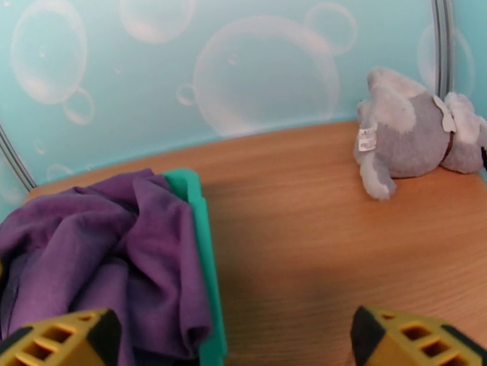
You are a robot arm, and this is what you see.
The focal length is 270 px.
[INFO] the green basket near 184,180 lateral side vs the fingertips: left
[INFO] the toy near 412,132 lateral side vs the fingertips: right
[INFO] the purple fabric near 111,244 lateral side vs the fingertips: left
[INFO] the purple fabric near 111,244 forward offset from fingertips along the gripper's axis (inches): 4.2
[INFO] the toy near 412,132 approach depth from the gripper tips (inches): 8.0
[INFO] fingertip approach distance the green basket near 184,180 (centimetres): 18.8
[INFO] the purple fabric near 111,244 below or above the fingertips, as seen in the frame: above
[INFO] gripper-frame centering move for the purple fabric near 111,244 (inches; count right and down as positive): (-4.2, 1.8)
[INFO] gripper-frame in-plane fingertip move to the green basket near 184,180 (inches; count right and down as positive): (-2.1, 1.1)
